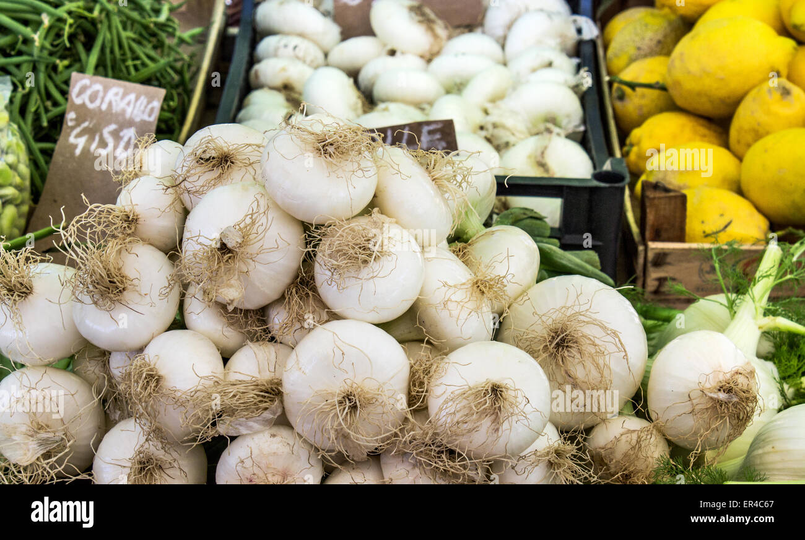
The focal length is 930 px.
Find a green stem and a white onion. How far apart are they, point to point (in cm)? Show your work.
Green stem: at (754, 303), depth ≈ 58.3 cm
White onion: at (580, 345), depth ≈ 50.1 cm
Difference across the image ≈ 12.6 cm
Depth difference = 58.3 - 50.1 = 8.2 cm
Straight-line distance = sqrt(difference across the image^2 + depth difference^2) = sqrt(12.6^2 + 8.2^2) = 15.0 cm
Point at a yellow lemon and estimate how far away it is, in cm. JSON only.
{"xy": [724, 64], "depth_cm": 82.1}
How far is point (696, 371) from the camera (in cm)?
50.3
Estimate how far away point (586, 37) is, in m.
0.970
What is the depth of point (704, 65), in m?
0.831
